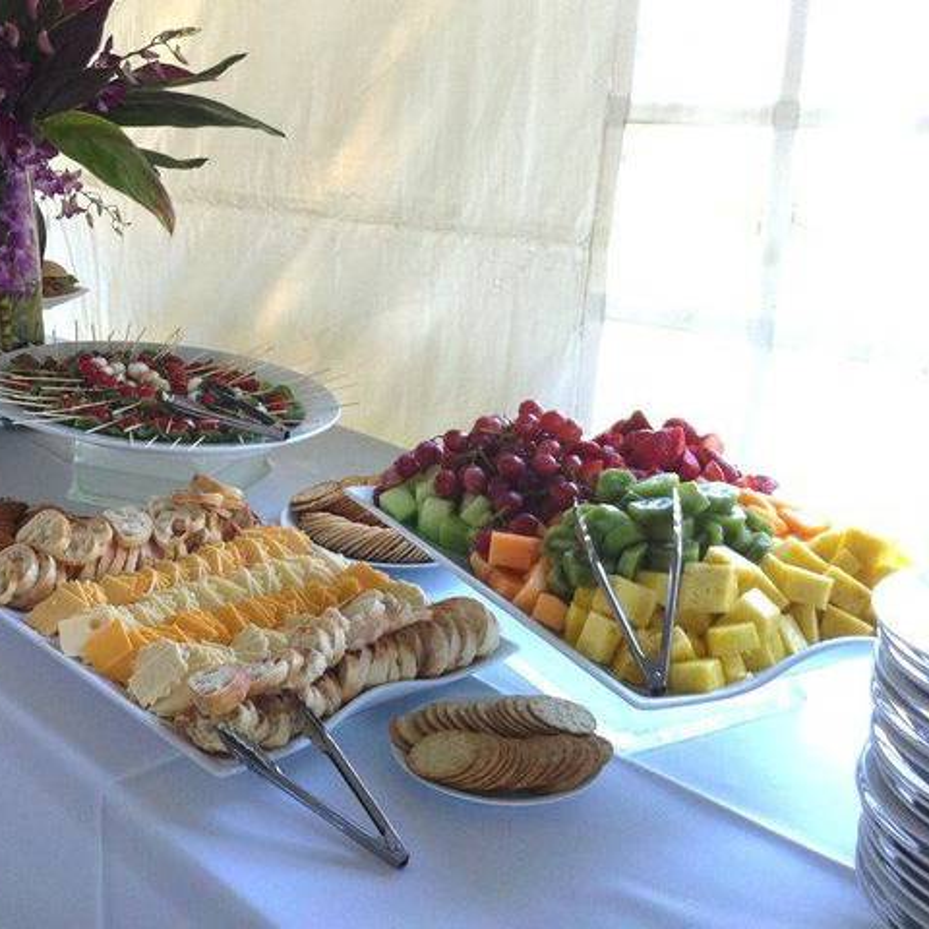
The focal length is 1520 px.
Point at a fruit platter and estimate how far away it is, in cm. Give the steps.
Pixel: (628, 517)
Endpoints: (349, 490), (871, 618)
Size in pixels = √((871 − 349)² + (618 − 490)²) = 537 px
Physical size ≈ 45.0 cm
Distance from the camera = focal length × physical size ÷ size in pixels = 1520 × 45.0 ÷ 537 = 127.4 cm
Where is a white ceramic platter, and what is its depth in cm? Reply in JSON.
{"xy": [188, 748], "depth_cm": 112.0}
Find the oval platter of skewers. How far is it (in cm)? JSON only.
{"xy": [155, 395], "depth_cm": 165.2}
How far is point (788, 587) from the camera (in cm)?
122.9
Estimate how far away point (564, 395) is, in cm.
189.7
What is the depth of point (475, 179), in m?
1.954
